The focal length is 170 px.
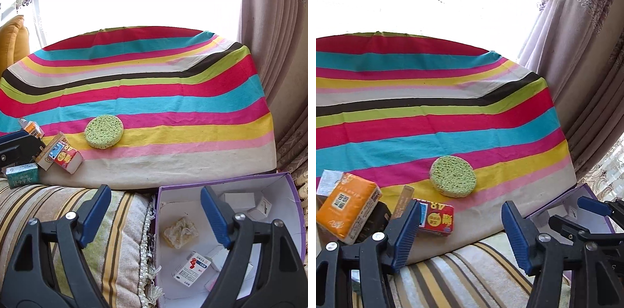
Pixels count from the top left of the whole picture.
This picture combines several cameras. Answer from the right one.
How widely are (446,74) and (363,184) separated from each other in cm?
51.3

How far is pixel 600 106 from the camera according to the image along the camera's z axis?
29.59 inches

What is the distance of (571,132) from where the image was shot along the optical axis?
95.9 cm

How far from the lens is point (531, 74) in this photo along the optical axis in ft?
1.66

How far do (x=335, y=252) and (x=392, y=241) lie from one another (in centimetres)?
3.1

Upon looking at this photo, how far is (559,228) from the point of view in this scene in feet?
0.54

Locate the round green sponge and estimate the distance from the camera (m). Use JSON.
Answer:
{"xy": [453, 176], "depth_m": 0.269}

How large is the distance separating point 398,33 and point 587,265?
0.66 metres

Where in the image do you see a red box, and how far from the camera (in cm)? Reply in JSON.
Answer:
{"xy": [435, 217], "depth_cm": 19.7}

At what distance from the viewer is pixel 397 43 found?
1.450 ft

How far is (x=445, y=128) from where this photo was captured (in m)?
0.37

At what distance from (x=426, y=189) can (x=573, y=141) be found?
39.80 inches

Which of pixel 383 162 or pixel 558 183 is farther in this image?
pixel 558 183

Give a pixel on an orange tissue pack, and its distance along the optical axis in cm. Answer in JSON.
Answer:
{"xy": [348, 208], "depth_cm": 12.8}

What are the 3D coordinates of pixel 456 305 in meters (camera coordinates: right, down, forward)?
(-0.009, 0.134, 0.108)

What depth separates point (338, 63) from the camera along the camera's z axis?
1.163 feet

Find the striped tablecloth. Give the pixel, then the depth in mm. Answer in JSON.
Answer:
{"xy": [407, 121], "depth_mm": 343}

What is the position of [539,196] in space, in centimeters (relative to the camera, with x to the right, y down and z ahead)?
(14.4, 8.5, 32.7)

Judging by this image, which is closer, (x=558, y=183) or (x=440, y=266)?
(x=440, y=266)

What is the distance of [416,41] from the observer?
0.47 m
